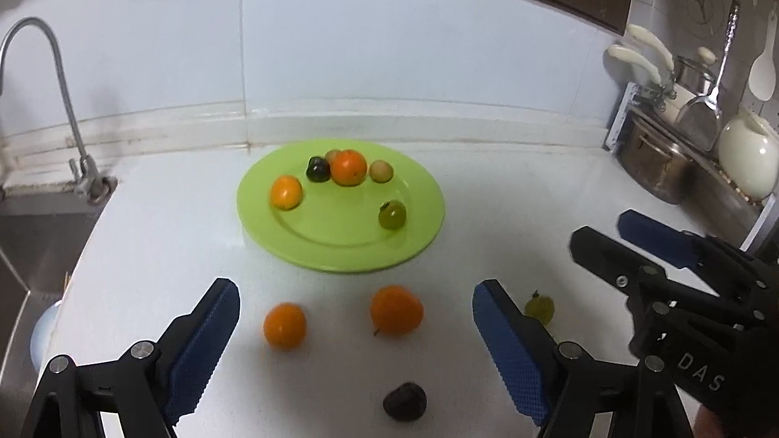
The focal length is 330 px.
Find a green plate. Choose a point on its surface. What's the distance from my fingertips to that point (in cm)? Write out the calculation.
Where the fingertips would meet: pixel (355, 279), depth ≈ 13.1 cm
Green plate: pixel (307, 243), depth ≈ 29.5 cm
Forward = object depth - fingertip depth = 29.5 - 13.1 = 16.4 cm
Right of the fingertips ≈ -4.4 cm
Down from the fingertips ≈ 1.1 cm
Total distance = sqrt(forward^2 + right^2 + down^2) = sqrt(16.4^2 + (-4.4)^2 + 1.1^2) = 17.0 cm
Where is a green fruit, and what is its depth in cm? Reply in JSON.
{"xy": [539, 307], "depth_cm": 23.8}
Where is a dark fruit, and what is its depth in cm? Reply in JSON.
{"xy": [403, 401], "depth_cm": 17.6}
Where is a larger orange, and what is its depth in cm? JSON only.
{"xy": [348, 166], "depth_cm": 36.1}
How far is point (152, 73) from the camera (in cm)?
36.5
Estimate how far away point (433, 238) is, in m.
0.30
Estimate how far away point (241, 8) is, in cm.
34.4
